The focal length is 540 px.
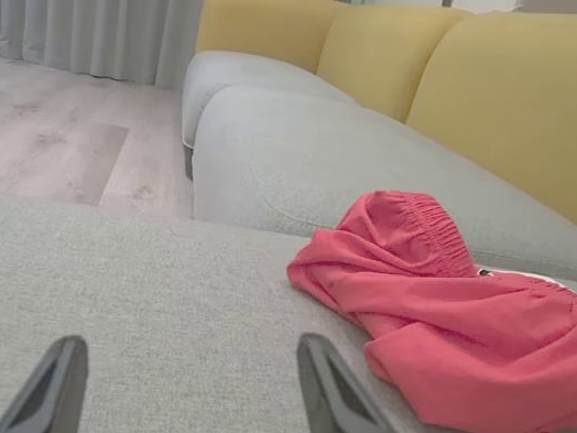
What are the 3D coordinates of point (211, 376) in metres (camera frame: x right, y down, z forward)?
(-0.037, 0.078, 0.257)

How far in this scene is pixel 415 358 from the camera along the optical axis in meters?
0.265

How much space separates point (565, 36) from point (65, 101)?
214.5 cm

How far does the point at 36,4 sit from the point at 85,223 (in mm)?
3576

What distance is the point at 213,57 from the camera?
2470 mm

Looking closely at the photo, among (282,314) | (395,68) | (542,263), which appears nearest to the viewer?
(282,314)

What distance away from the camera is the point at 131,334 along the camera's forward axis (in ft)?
0.890

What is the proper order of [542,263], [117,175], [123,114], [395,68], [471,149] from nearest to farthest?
[542,263] → [471,149] → [117,175] → [395,68] → [123,114]

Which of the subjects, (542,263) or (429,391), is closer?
(429,391)

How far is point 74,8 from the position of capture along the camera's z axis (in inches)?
135.74

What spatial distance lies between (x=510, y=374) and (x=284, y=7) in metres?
2.843

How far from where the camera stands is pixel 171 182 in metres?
1.825

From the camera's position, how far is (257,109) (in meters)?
1.282

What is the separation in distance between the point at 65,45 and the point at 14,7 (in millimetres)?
375

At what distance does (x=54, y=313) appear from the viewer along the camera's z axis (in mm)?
273

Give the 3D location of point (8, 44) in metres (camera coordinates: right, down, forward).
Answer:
(-1.804, -1.126, 3.435)

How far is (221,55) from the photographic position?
2.551m

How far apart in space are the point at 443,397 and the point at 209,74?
1898 millimetres

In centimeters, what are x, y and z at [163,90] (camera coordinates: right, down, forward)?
(-80.9, -80.3, 356.3)

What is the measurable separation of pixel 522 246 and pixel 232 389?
2.038 feet

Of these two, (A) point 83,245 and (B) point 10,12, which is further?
(B) point 10,12

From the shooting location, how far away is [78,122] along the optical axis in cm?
230.3

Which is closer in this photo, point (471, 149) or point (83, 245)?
point (83, 245)
